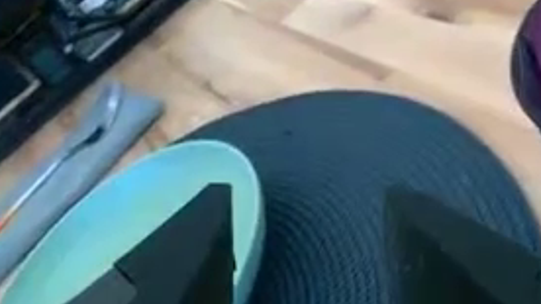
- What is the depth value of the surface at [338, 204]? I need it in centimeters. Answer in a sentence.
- Looking through the camera, the surface at [338, 204] is about 32.3 cm away.
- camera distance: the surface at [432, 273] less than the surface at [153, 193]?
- Yes
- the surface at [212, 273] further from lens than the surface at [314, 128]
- No
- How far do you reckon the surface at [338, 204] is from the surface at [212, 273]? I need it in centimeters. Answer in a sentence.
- The surface at [338, 204] and the surface at [212, 273] are 24.7 cm apart.
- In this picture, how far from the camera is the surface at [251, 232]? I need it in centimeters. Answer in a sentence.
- The range from the camera to the surface at [251, 232] is 30.9 cm.
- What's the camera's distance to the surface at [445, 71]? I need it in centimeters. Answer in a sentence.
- In this image, the depth of the surface at [445, 71] is roughly 34.9 cm.
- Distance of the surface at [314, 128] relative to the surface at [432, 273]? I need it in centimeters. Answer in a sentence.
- A straight line from the surface at [432, 273] to the surface at [314, 128] would be 29.7 cm long.
